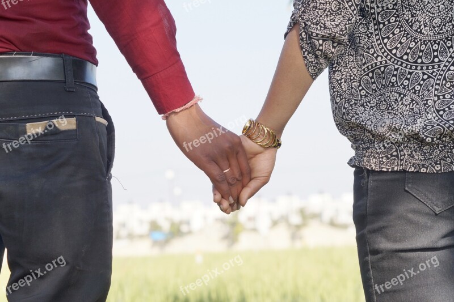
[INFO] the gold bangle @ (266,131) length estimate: 0.07 metres
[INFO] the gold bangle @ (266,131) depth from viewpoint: 1.52 metres
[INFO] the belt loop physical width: 0.01 metres
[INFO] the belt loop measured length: 0.05 metres
